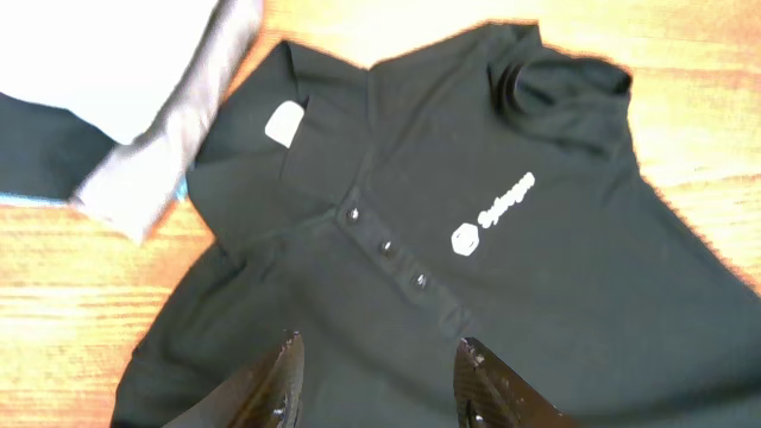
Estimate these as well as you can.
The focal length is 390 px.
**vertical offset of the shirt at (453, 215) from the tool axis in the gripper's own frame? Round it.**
Down by 3 inches

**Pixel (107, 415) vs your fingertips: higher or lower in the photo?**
Lower

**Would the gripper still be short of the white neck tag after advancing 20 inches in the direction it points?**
No

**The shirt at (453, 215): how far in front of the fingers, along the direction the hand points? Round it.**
About 8 inches

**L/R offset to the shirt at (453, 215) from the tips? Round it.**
Right by 2 inches

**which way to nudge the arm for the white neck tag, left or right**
Left

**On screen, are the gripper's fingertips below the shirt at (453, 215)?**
Yes

